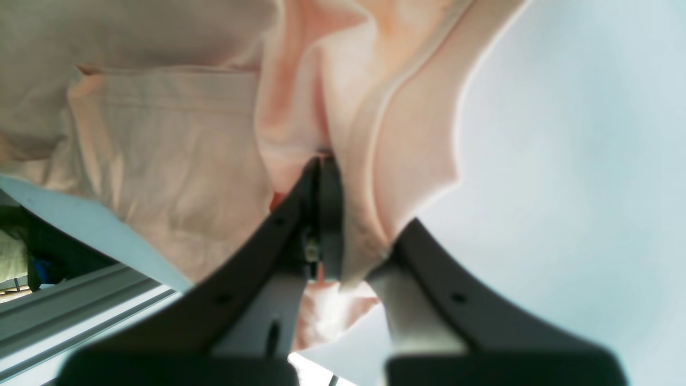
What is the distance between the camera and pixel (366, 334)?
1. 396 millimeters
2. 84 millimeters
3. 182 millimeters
3.
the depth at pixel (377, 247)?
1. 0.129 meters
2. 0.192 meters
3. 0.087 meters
3.
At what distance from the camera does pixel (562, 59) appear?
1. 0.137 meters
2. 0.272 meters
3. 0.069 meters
1.
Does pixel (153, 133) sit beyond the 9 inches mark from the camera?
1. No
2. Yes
1.
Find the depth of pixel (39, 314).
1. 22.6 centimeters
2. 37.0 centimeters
1.
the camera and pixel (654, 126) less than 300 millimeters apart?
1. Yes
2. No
1.
